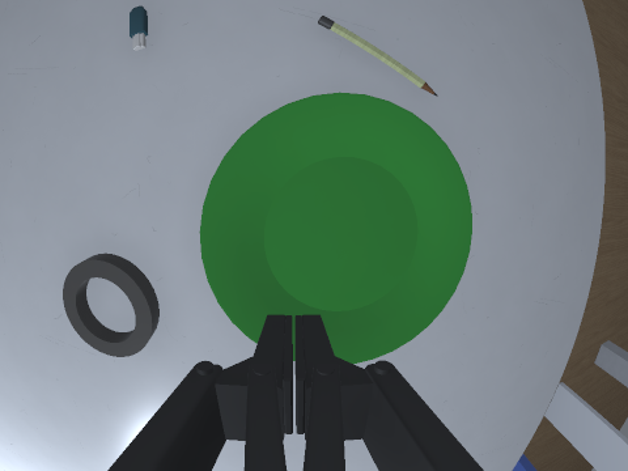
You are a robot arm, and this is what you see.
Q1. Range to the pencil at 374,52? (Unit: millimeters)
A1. ~254 mm

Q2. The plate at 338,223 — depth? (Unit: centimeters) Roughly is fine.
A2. ~29 cm

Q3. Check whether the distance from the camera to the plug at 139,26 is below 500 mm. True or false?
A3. True

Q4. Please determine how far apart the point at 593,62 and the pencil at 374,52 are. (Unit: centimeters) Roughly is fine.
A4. ~41 cm

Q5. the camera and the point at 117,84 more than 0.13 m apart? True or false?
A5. True

